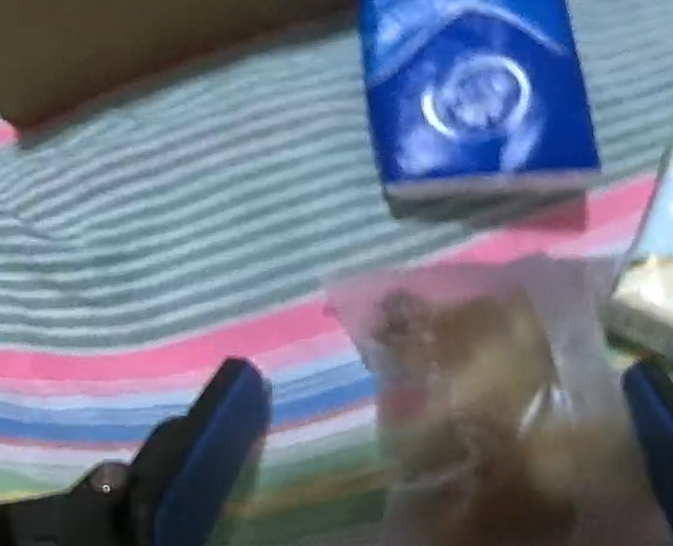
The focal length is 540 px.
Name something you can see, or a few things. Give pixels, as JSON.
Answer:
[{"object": "clear snack bag", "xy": [485, 426]}]

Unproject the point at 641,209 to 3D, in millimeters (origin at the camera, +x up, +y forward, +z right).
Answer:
(16, 128, 82)

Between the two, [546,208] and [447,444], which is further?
[546,208]

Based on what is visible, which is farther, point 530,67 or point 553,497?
point 530,67

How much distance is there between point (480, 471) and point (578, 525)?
22 mm

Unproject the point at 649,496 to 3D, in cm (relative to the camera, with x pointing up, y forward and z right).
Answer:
(-4.6, 8.7, 5.9)

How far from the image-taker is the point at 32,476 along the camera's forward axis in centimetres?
9.5

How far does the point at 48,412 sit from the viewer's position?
110mm

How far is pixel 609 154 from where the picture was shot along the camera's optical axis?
0.13m

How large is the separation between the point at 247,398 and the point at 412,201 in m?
0.06

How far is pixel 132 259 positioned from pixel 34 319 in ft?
0.10

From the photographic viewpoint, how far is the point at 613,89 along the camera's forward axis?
135 mm

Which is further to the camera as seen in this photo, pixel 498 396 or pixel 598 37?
pixel 598 37

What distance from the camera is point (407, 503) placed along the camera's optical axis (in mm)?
99

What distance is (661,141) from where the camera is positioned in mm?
131

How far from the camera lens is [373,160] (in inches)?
5.25

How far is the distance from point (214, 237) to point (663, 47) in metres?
0.15

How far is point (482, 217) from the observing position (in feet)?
0.43
